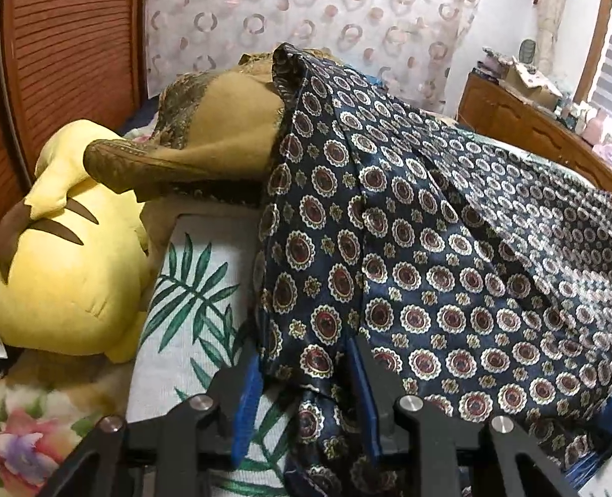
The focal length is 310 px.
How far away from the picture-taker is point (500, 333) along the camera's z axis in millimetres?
131

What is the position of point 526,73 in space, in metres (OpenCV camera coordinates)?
(1.372, -1.129, 1.342)

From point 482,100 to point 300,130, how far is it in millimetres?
2231

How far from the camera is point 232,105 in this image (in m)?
0.17

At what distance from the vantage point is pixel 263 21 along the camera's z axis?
5.140 ft

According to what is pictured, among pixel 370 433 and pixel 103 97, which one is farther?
pixel 103 97

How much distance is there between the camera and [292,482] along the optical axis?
3.37 inches

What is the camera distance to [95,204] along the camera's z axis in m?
0.35

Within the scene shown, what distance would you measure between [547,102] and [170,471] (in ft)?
7.08

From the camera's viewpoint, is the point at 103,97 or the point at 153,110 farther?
the point at 153,110

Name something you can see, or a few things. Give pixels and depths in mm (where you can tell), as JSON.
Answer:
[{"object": "yellow plush toy", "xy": [62, 271], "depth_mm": 248}, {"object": "fuzzy floral blanket", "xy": [6, 443]}, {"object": "tan cushion", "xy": [222, 132], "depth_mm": 161}]

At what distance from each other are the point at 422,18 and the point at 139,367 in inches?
90.37

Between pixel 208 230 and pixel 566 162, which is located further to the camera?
pixel 566 162

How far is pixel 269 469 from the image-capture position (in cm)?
9.0

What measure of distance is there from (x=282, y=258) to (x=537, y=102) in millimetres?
2039

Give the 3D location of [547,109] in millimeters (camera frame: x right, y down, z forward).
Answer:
(1449, -869, 1304)

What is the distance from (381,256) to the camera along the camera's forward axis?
0.15 meters

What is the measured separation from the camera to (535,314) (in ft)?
0.46
